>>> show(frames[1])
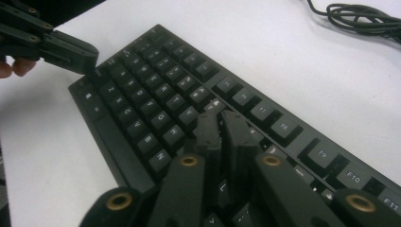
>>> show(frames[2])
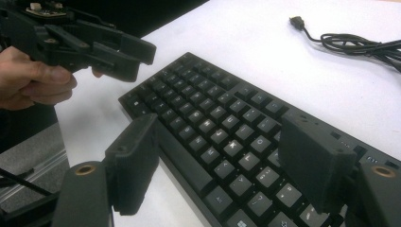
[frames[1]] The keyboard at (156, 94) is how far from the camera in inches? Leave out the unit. 7.2
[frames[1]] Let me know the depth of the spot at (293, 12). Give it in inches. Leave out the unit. 9.4
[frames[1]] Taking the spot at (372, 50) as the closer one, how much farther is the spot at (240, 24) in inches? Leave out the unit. 2.4
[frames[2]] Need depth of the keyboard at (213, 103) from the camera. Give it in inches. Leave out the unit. 8.8
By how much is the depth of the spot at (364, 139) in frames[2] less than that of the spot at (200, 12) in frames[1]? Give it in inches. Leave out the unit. 3.8
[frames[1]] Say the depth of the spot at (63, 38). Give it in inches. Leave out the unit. 7.6
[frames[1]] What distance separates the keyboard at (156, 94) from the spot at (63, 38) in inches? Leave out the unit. 4.2
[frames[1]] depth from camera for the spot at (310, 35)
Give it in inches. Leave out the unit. 8.4
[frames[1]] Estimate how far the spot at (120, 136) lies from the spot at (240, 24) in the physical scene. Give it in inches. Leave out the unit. 7.4
